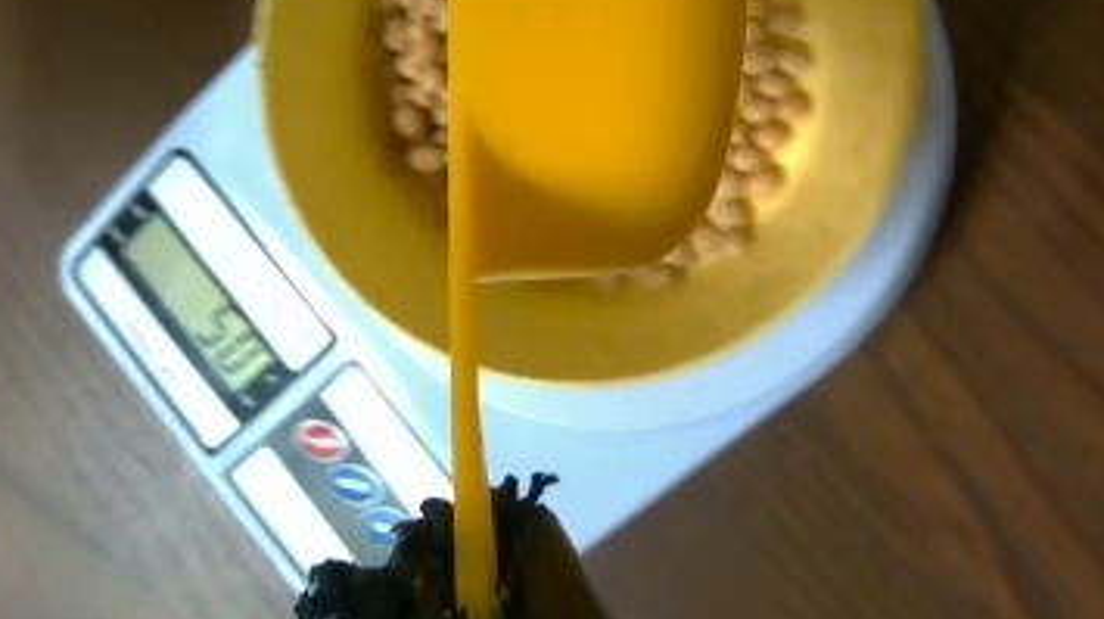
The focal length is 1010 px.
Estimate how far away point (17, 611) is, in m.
0.32
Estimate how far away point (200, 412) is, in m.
0.28
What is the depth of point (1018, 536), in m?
0.24
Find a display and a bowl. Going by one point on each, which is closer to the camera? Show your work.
Display: at (200, 306), depth ≈ 27.4 cm
Bowl: at (567, 331), depth ≈ 19.9 cm
Comparison: 19.9 < 27.4
Answer: bowl
